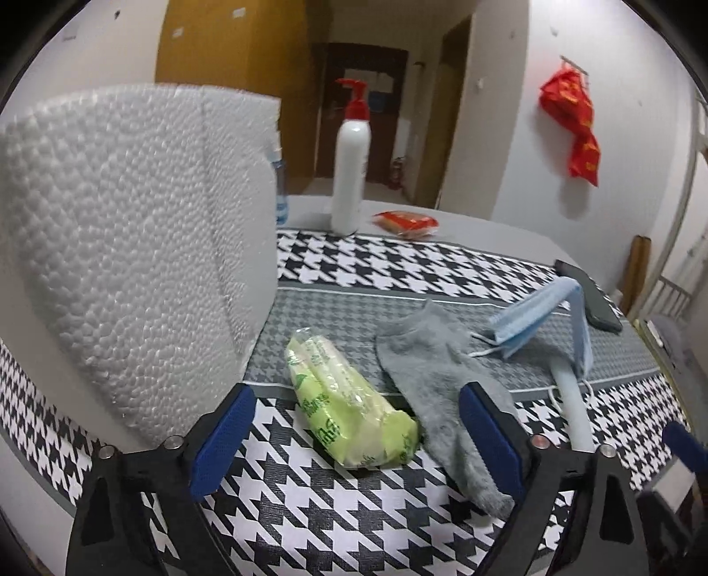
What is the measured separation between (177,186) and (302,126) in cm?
288.7

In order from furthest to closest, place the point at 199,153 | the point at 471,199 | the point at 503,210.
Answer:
the point at 471,199
the point at 503,210
the point at 199,153

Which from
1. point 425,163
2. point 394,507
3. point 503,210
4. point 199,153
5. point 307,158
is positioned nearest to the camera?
point 199,153

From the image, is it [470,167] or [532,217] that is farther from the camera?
[470,167]

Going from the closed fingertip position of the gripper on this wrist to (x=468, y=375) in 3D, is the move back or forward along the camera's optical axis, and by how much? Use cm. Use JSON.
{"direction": "forward", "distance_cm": 2.9}

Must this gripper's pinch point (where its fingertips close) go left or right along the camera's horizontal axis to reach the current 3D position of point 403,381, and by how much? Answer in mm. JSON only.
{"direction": "right", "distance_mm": 29}

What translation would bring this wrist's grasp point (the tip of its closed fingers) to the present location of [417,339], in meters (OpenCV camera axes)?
(0.044, -0.013, 0.062)

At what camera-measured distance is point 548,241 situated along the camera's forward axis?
1.595 ft

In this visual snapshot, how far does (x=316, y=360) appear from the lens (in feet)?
0.462

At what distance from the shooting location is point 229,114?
86 mm

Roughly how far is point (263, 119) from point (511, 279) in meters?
0.325

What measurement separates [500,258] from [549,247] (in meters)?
0.215

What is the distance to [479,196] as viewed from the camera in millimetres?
1342

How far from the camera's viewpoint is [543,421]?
155mm

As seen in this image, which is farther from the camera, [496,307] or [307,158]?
[307,158]

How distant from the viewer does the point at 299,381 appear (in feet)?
0.444

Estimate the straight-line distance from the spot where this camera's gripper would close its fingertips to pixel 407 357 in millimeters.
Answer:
72

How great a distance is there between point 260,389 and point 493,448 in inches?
5.42

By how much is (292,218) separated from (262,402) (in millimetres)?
295

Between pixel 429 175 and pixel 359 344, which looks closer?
pixel 359 344

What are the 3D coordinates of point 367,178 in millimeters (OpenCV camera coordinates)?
(169, -1843, 3561)

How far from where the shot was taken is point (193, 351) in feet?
0.304

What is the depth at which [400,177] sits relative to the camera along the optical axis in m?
3.327

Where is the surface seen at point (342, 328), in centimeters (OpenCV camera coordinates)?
(-1.1, 1.6, 21.3)

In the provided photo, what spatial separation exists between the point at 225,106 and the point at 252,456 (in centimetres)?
17.1

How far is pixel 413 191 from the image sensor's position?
9.117 ft

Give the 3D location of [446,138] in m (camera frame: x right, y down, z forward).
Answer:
(0.871, -1.645, 2.160)
